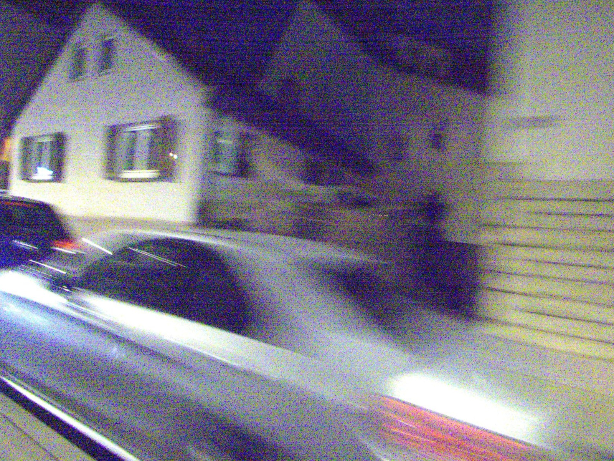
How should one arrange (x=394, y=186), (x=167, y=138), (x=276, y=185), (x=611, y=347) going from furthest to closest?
(x=394, y=186), (x=276, y=185), (x=167, y=138), (x=611, y=347)

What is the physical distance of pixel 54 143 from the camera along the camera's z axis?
1087 centimetres

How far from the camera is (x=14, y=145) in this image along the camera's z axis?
1253 cm

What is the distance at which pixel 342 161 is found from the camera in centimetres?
1278

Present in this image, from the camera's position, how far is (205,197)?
8203 mm

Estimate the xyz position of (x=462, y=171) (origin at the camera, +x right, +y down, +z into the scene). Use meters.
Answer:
(6.98, -2.52, 16.94)

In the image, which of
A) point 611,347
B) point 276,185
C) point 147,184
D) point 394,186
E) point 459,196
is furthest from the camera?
point 459,196

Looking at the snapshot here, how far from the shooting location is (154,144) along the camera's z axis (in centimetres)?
852

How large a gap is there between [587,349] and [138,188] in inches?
349

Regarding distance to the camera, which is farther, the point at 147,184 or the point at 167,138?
the point at 147,184

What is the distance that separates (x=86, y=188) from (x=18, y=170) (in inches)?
162

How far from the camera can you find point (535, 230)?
467cm

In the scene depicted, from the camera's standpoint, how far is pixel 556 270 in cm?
452

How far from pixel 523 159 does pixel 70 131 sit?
1115cm

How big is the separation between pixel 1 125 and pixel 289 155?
12185 mm

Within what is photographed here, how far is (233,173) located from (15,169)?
28.0 ft

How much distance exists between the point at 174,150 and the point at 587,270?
7.66 m

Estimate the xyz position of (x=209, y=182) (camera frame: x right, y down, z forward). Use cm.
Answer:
(-208, -98, 817)

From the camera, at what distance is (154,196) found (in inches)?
340

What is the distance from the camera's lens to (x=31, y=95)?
39.4 feet

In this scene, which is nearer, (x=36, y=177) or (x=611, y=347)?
(x=611, y=347)

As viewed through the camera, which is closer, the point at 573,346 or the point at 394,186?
the point at 573,346

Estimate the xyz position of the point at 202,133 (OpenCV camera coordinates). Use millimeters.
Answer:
(-2199, -1969, 8069)
